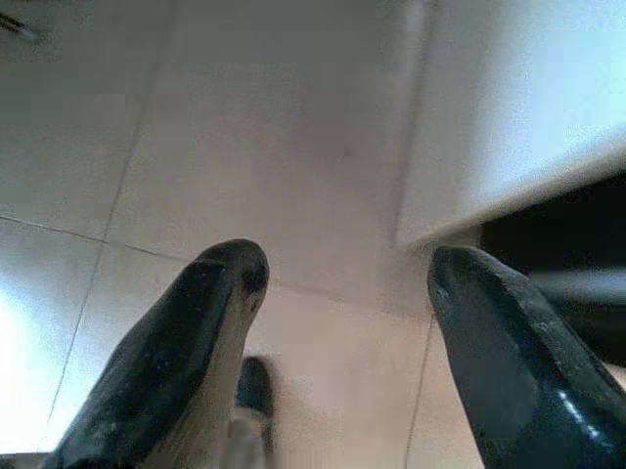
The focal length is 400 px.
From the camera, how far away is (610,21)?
244 millimetres

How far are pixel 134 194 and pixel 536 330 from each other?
0.74 metres

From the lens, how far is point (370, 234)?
0.71 meters

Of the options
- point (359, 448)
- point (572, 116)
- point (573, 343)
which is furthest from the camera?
point (359, 448)

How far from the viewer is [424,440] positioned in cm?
66.3

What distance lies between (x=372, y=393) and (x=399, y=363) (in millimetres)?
68

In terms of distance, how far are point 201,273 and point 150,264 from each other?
0.67 meters

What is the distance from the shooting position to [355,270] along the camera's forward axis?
697mm

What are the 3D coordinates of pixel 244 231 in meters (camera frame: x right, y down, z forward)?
(-0.126, 0.000, 0.700)

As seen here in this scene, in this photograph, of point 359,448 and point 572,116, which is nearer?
point 572,116

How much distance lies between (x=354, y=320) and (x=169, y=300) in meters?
0.64

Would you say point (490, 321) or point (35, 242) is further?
point (35, 242)

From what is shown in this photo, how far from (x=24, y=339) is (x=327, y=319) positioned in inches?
19.95

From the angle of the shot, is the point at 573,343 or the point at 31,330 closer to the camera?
the point at 573,343

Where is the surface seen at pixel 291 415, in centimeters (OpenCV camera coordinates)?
(-3.9, 30.4, 64.9)

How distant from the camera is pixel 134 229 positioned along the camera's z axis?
692 mm

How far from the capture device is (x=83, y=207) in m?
0.70

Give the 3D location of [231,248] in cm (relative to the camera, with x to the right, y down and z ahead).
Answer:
(-1.9, 0.4, 8.8)

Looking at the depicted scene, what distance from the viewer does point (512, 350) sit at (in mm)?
64

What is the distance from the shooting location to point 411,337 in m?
0.69

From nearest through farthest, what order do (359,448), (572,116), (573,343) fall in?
(573,343)
(572,116)
(359,448)

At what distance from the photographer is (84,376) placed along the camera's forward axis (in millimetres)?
647

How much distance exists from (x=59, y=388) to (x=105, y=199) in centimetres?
32.2
